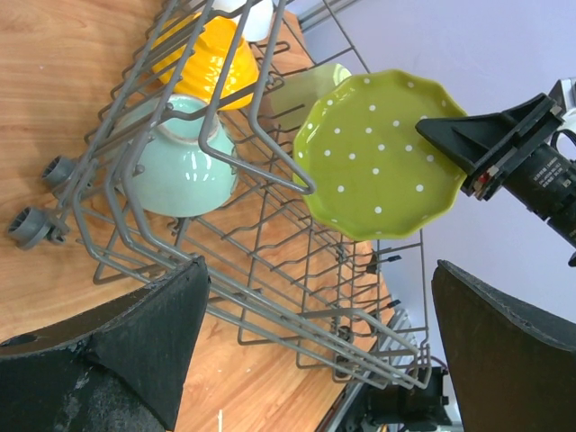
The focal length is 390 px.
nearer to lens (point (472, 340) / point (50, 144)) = Point (472, 340)
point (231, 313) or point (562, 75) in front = Point (231, 313)
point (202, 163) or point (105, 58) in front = Point (202, 163)
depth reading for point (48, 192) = 35 cm
